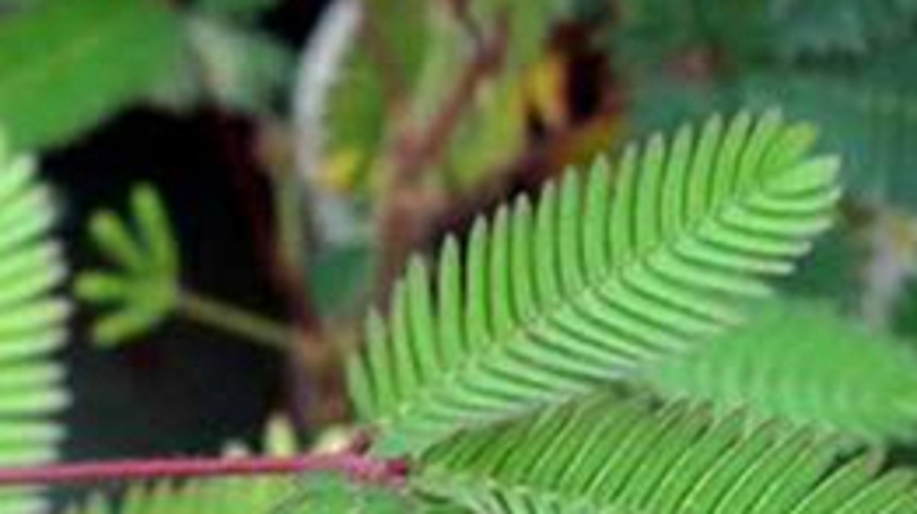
Operator: How long would the green leaflet at pixel x=593, y=281 be if I held it up to a ruler?
1. 0.023 m
2. 0.039 m
Robot: 2. 0.039 m
Operator: Can you tell how far the green leaflet at pixel x=593, y=281 is from the camera?
1. 0.092 m
2. 0.226 m
3. 0.144 m
4. 0.355 m
Robot: 4. 0.355 m
Operator: Can you estimate how wide the green leaflet at pixel x=593, y=281 actually is?
1. 0.033 m
2. 0.071 m
3. 0.015 m
Robot: 3. 0.015 m
